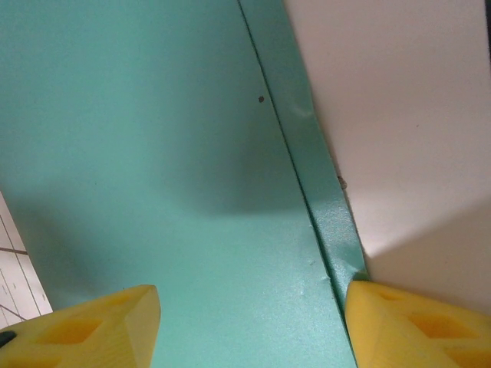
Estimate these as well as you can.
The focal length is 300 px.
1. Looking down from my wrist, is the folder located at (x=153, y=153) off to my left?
yes
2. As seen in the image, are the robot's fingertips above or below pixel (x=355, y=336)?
above
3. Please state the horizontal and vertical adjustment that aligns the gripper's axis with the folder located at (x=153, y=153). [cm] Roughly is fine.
4 left, 3 up
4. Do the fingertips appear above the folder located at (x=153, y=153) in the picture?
no
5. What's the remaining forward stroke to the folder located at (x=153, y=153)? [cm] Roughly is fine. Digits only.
5
